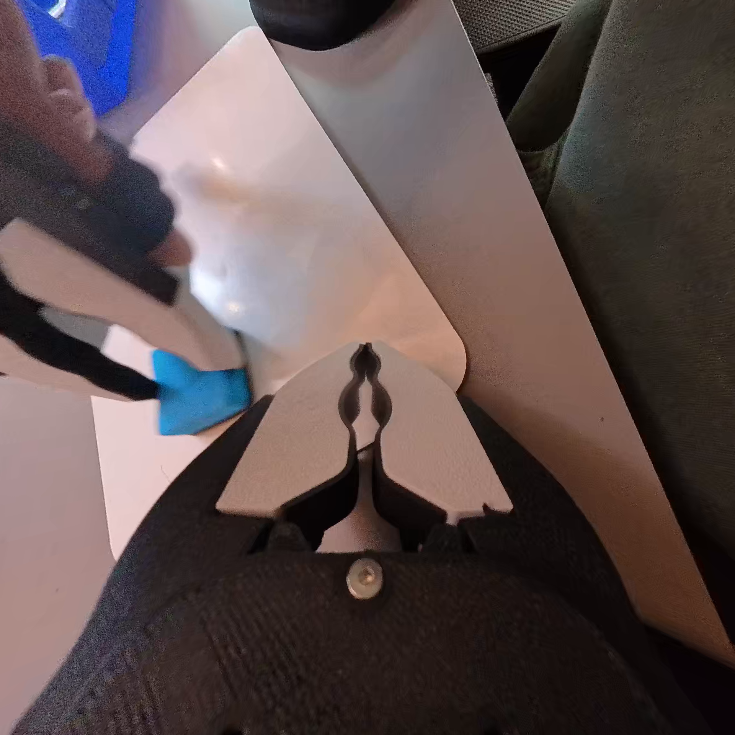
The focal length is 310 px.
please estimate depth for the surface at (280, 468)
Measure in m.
Approximately 0.073 meters
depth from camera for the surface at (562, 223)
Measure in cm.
Approximately 13.3 centimeters
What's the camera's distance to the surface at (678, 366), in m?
Approximately 0.099 meters
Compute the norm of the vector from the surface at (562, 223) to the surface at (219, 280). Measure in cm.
Approximately 18.9 centimeters
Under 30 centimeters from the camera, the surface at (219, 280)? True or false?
True
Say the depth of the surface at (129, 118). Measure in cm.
Approximately 27.8 centimeters
